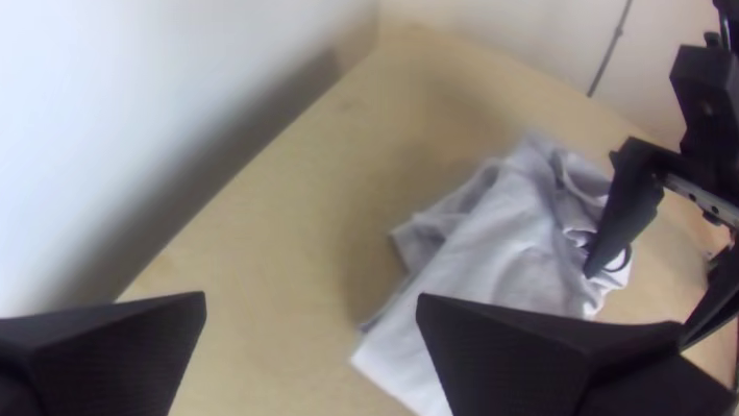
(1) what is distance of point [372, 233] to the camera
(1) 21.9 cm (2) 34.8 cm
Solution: (2) 34.8 cm
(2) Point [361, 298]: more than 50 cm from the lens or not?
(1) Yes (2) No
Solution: (2) No
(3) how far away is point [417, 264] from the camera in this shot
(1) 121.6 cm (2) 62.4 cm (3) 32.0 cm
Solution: (3) 32.0 cm
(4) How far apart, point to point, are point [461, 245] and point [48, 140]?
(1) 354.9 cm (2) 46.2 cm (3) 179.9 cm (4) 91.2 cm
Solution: (2) 46.2 cm
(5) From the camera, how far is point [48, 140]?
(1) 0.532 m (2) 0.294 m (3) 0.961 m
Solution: (2) 0.294 m
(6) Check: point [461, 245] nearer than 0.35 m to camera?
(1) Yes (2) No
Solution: (1) Yes
